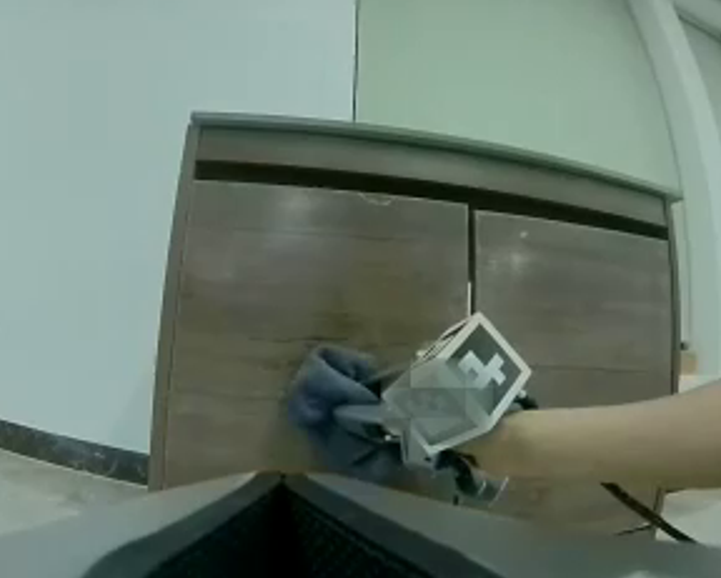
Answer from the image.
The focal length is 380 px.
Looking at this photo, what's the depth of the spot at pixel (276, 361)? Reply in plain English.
In camera coordinates, the spot at pixel (276, 361) has a depth of 16.6 inches.

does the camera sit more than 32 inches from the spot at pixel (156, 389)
No.

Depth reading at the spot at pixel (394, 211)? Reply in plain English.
The range from the camera to the spot at pixel (394, 211) is 18.6 inches.

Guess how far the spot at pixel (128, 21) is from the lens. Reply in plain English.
The spot at pixel (128, 21) has a depth from the camera of 37.7 inches.

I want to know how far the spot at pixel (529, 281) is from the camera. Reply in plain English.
The depth of the spot at pixel (529, 281) is 19.6 inches.

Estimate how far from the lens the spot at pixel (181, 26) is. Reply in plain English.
The spot at pixel (181, 26) lies at roughly 39.1 inches from the camera.

